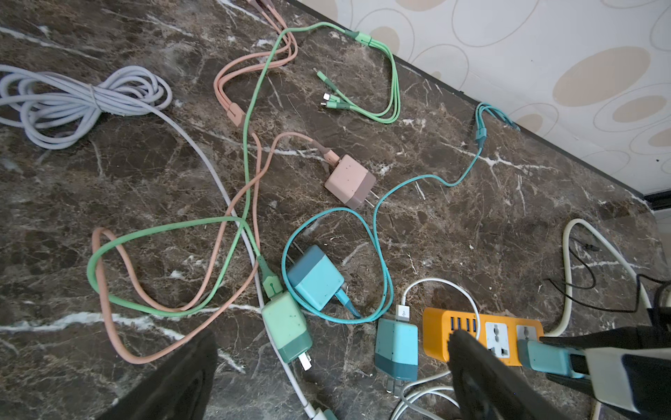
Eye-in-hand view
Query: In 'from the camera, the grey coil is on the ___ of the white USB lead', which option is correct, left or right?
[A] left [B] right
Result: A
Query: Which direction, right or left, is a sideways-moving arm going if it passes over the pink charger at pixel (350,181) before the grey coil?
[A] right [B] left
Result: B
